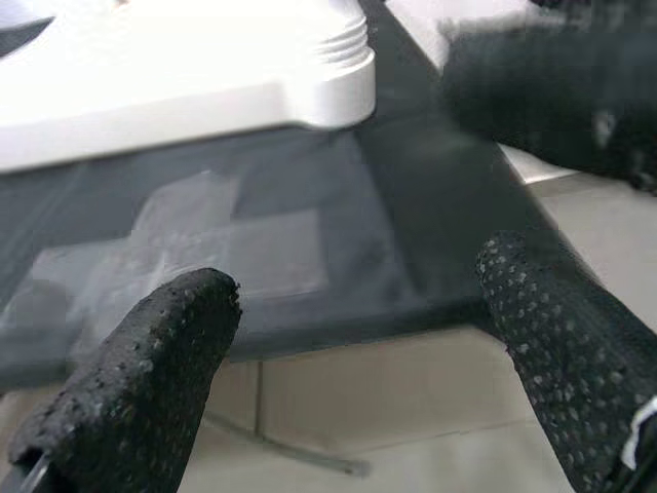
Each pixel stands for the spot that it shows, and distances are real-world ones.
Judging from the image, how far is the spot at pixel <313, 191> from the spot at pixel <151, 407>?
Approx. 21.8 cm.
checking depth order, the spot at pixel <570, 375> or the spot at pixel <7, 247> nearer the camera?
The spot at pixel <570, 375>.
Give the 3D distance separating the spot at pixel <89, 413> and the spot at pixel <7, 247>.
Approx. 28.4 cm.
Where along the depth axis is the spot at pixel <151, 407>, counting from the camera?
Approx. 6.3 cm.
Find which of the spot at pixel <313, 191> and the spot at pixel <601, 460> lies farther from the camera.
The spot at pixel <313, 191>.
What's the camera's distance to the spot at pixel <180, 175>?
Approx. 30.4 cm.
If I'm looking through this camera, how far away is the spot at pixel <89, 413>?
Approx. 5.6 cm.
